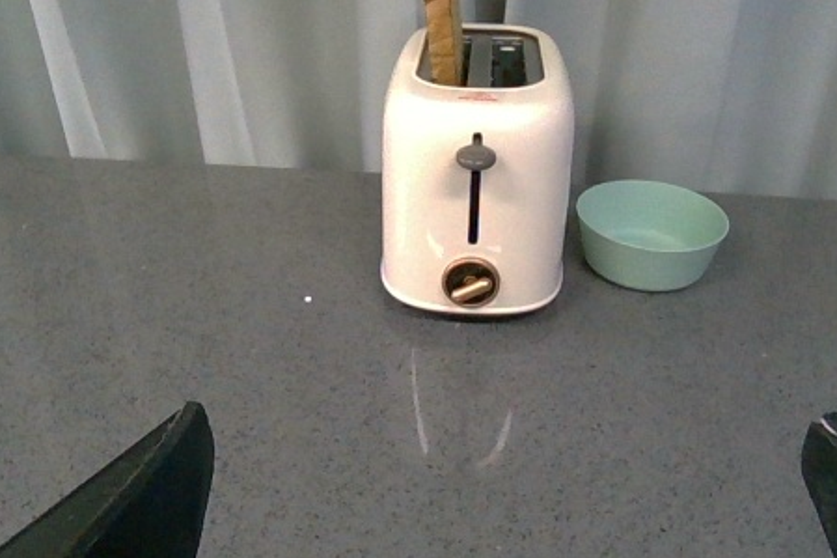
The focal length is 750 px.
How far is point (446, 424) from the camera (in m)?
0.454
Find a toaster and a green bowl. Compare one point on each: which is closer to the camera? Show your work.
Toaster: pixel (476, 153), depth ≈ 44.4 cm
Green bowl: pixel (653, 234), depth ≈ 65.2 cm
Depths: 44.4 < 65.2
Closer to the camera: toaster
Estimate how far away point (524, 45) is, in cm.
59.3
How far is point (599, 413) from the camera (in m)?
0.464
